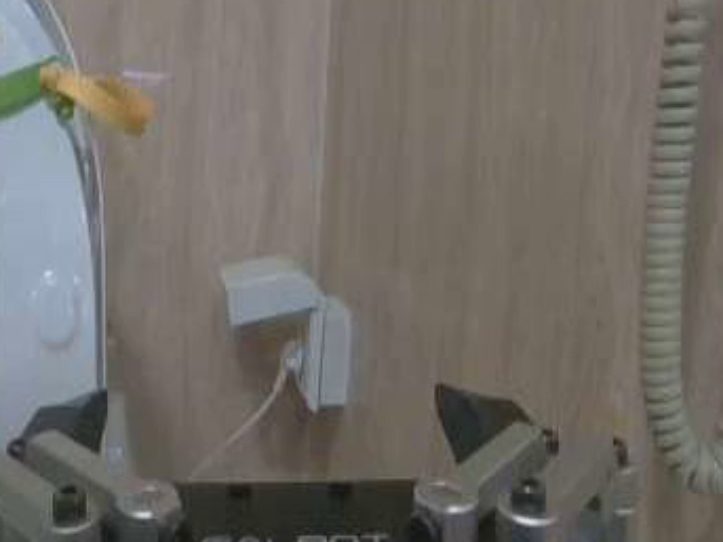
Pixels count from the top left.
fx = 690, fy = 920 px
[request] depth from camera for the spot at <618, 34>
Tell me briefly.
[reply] 440 millimeters from the camera.
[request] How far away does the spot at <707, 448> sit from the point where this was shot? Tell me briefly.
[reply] 352 millimeters from the camera.
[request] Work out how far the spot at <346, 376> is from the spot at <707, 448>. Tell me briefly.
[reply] Somewhere around 551 millimeters.
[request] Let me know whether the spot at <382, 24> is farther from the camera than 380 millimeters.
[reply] yes
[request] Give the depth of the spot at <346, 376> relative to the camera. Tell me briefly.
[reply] Approximately 872 millimeters.
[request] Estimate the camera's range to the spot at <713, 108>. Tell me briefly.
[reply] Depth: 351 millimeters.
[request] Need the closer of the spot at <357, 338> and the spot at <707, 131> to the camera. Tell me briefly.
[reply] The spot at <707, 131>, it seems.
